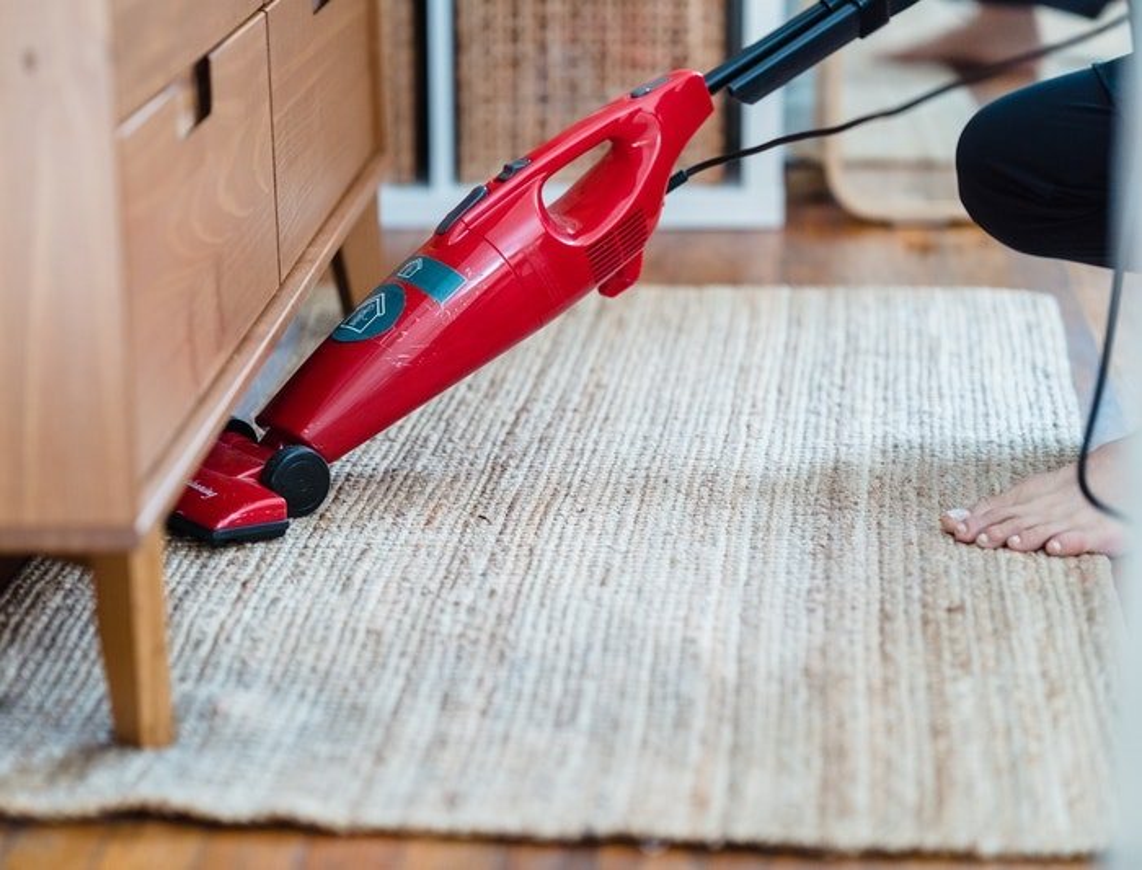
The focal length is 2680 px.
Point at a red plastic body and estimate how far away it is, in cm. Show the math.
Position in the image: (470, 291)
Opposite edges: (191, 521), (710, 100)
Apparent span = sqrt((710 - 191)^2 + (521 - 100)^2) = 668 px
Actual span: about 58.0 cm
Depth = focal length * actual span / apparent span = 2680 * 58.0 / 668 = 232.7 cm
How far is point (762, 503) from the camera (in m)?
2.368
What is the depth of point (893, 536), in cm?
229.3
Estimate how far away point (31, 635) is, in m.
2.130
